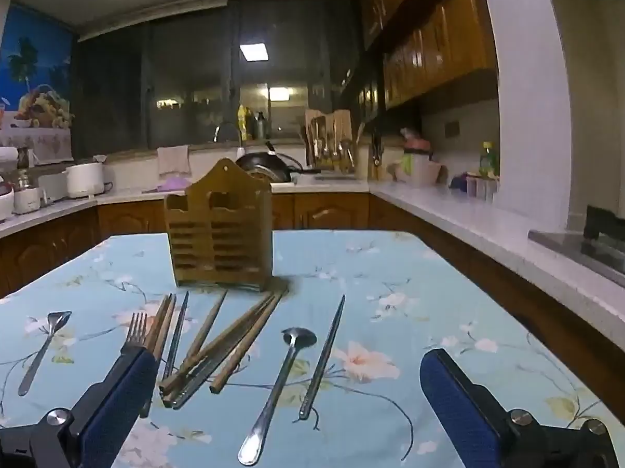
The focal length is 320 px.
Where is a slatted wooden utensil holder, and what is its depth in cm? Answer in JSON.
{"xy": [220, 232], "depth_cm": 43.2}
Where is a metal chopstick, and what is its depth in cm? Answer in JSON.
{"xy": [335, 323], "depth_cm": 34.4}
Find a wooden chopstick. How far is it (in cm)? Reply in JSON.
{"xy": [168, 384], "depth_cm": 24.5}
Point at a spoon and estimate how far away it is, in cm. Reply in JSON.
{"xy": [298, 337], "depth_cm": 32.1}
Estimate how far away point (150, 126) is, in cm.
206.1
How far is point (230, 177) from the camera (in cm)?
47.3
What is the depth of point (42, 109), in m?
1.612
